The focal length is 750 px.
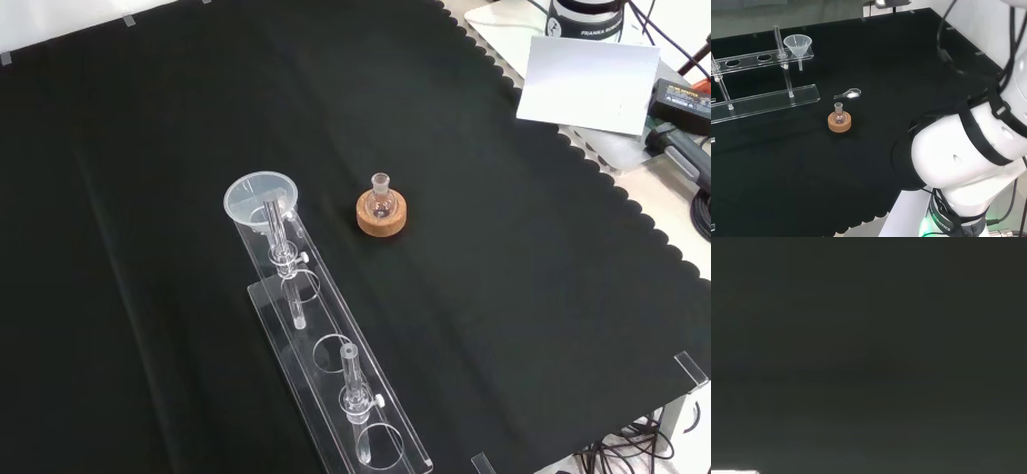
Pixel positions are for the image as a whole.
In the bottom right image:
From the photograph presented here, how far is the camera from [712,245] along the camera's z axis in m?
0.797

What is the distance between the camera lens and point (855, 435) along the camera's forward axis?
0.597 m

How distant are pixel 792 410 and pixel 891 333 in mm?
124

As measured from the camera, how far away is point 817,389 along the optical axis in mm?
637

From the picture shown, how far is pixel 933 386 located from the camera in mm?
635

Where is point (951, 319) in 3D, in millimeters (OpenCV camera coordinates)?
(76, -33, 696)

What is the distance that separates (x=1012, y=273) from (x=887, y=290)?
0.127 meters

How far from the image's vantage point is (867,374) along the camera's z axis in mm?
648

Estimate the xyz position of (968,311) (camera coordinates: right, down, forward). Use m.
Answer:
(0.093, -0.042, 0.704)

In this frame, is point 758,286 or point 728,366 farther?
point 758,286

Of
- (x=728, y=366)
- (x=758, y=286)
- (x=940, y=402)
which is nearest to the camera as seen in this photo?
(x=940, y=402)

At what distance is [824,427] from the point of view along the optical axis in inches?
23.84

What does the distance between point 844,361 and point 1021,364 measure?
15.5 centimetres

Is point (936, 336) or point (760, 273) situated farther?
point (760, 273)

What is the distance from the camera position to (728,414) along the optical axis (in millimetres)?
621

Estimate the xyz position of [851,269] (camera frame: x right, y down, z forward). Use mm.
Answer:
(-16, -85, 759)

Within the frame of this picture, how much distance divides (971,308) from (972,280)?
43 millimetres

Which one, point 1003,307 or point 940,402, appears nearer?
point 940,402

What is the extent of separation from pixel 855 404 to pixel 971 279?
0.654ft

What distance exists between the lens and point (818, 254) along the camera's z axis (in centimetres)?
77.8

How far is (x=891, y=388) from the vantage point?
2.081 ft

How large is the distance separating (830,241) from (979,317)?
0.189m

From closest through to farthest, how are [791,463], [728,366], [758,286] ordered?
[791,463], [728,366], [758,286]
